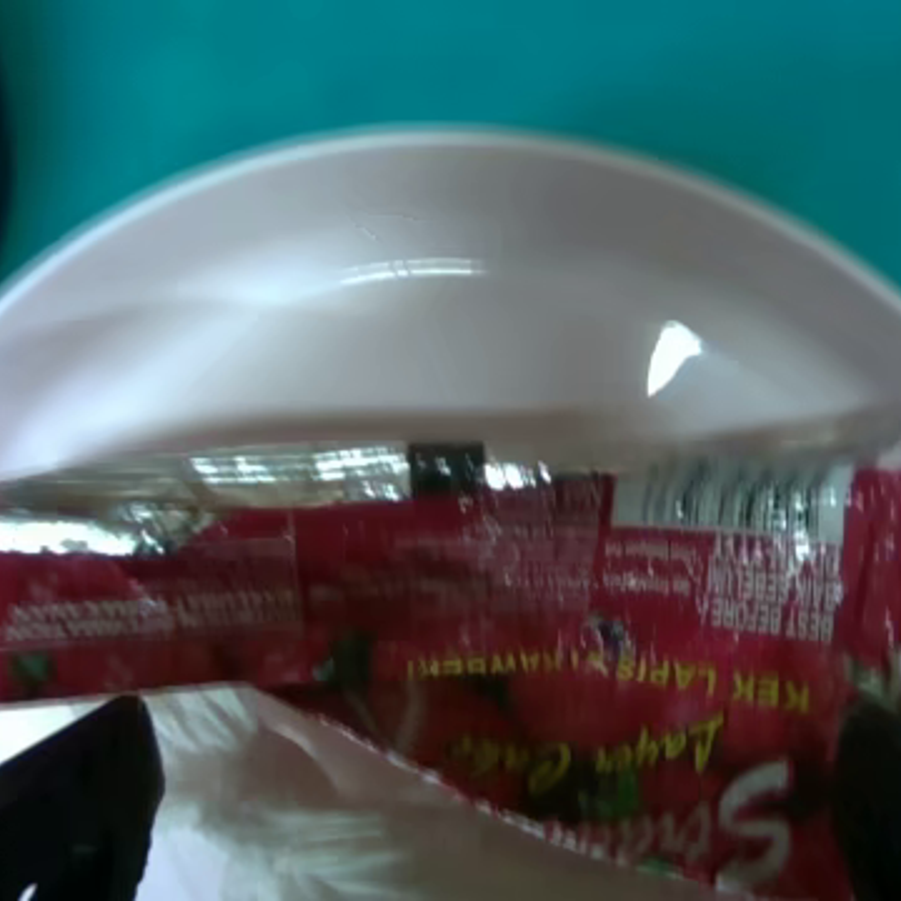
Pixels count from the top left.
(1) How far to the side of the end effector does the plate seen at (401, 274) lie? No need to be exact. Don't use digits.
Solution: Thirteen millimetres left
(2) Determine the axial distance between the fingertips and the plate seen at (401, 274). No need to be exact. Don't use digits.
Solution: Forty-six millimetres
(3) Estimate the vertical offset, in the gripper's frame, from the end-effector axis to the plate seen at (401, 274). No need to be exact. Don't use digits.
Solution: Forty-five millimetres up
